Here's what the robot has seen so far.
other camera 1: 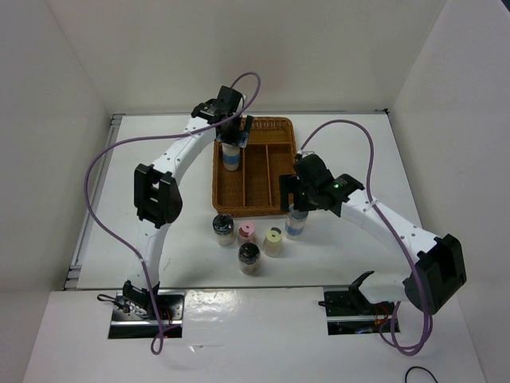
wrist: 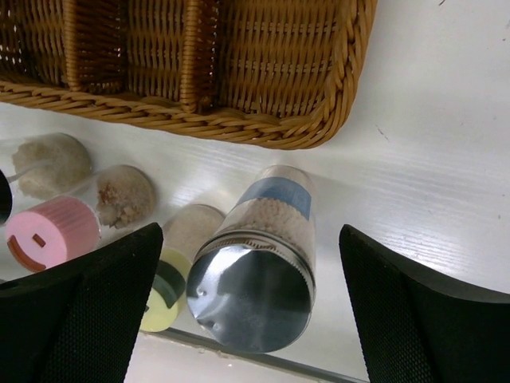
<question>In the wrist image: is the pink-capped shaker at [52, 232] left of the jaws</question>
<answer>Yes.</answer>
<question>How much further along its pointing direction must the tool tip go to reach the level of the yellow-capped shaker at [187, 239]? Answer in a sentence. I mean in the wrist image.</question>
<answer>Depth-wise, along the approach, the yellow-capped shaker at [187, 239] lies in front of the fingers by 43 mm.</answer>
